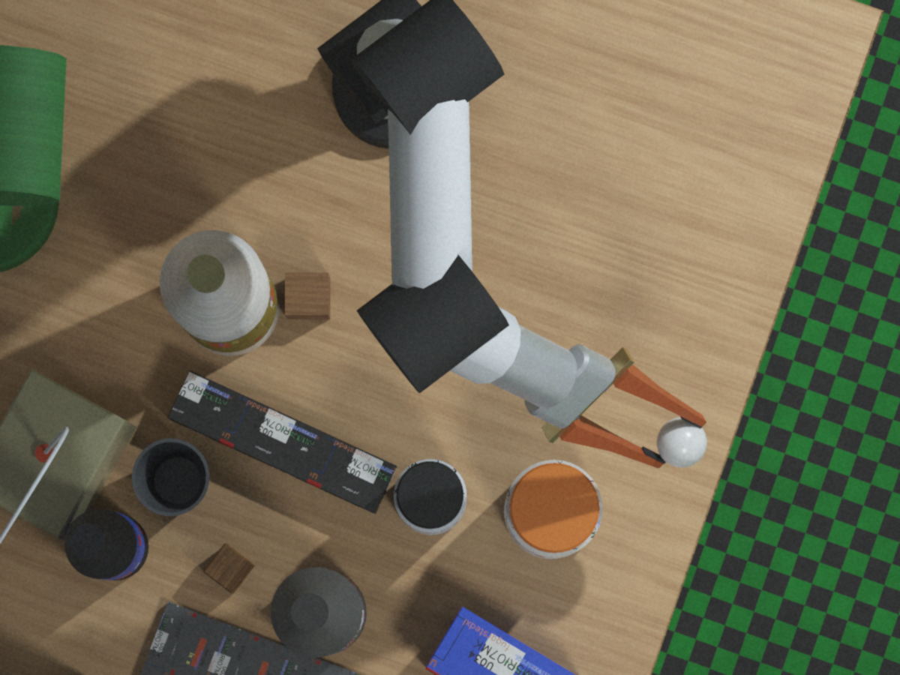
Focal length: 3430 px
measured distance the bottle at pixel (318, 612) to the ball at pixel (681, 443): 1 foot
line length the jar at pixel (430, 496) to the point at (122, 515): 1 foot
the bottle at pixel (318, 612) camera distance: 9 feet
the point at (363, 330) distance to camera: 10 feet
